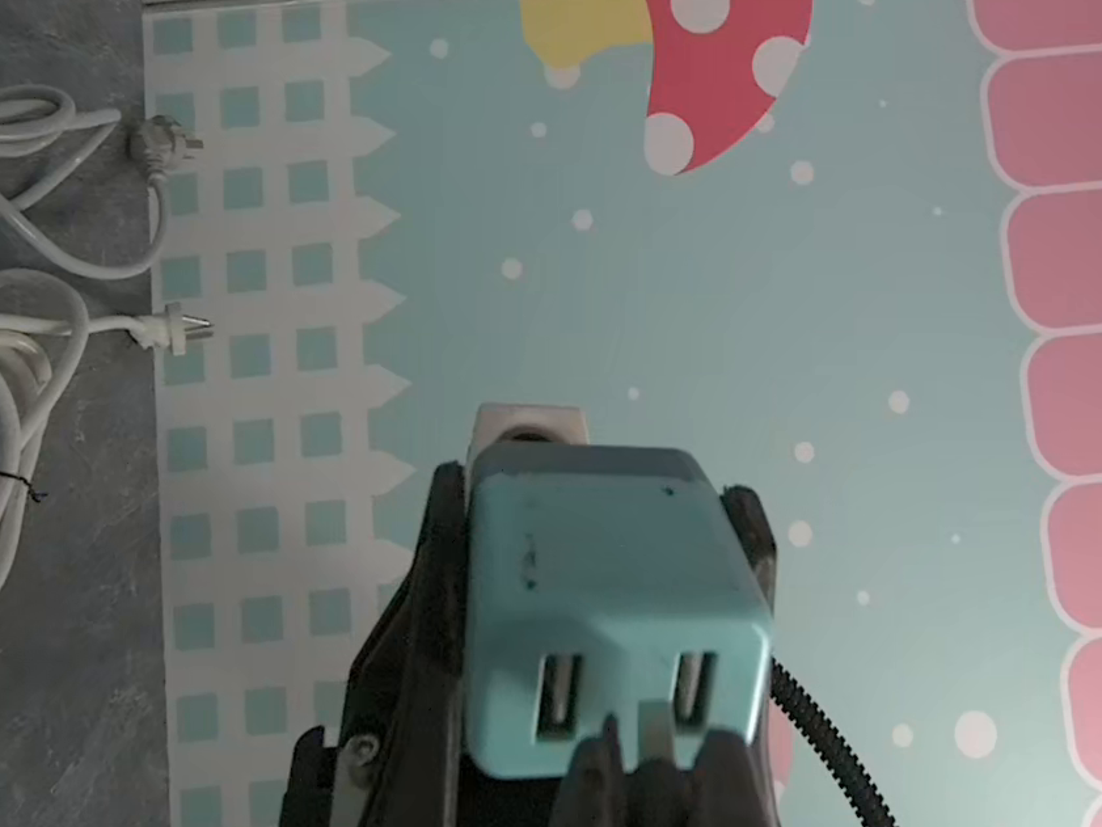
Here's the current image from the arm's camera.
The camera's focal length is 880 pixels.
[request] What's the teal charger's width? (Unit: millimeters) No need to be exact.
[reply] 41
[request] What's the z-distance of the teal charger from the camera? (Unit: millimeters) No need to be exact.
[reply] 117
